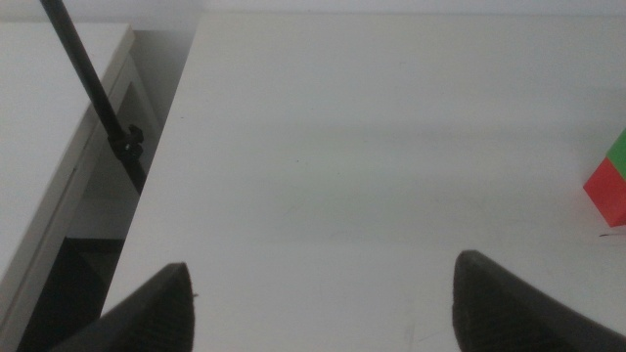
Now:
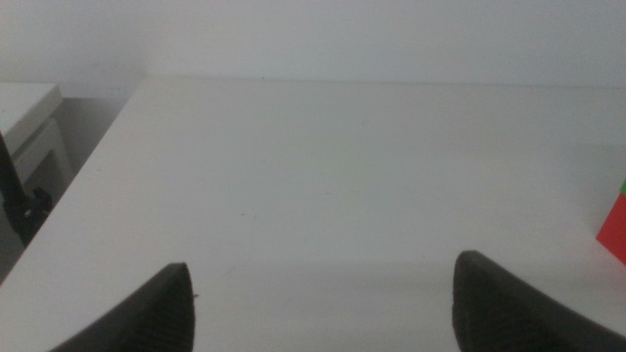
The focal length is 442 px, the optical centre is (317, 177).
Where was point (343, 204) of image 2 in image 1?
[378, 152]
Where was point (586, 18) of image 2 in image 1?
out of view
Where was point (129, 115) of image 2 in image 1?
[196, 58]
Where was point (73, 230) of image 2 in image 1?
[173, 173]
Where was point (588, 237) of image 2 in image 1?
[577, 184]
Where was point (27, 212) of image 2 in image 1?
[127, 146]
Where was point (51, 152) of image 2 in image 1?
[131, 83]
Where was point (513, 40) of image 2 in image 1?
out of view
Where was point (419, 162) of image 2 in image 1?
[446, 109]
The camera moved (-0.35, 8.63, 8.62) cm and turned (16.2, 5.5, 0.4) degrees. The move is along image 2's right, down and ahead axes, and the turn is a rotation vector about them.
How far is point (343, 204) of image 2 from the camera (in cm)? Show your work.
In image 1: (378, 152)
Lens distortion: small
Corrected for the turn = (378, 152) rotated by (-16.2, -5.5, -0.4) degrees = (336, 278)
Disparity in y = 278 − 204 = 74 px
Pixels from centre = 278 − 177 = 101 px
Depth = (focal length × move down − pixels from centre × move ahead) ÷ disparity = (442 × 8.63 − 101 × 8.62) ÷ 74 = (3814.46 − 870.62) ÷ 74 = 2943.84 ÷ 74 = 39.8 cm
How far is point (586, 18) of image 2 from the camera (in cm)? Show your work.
In image 1: out of view, so can't triangulate
Estimated depth ≈ 58.9 cm
